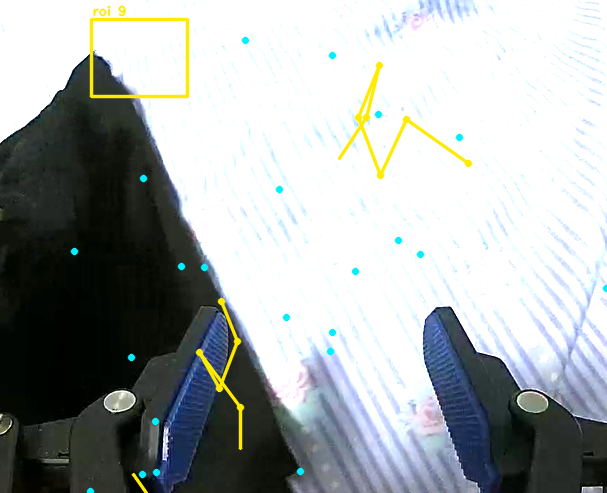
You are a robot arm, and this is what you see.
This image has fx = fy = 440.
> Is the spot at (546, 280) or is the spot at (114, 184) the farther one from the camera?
the spot at (114, 184)
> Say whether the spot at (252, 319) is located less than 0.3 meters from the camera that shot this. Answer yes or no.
yes
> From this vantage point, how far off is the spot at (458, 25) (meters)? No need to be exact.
0.22 meters
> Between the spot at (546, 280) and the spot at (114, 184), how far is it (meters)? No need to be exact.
0.21 meters
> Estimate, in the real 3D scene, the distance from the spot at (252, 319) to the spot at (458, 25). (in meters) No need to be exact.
0.19 meters
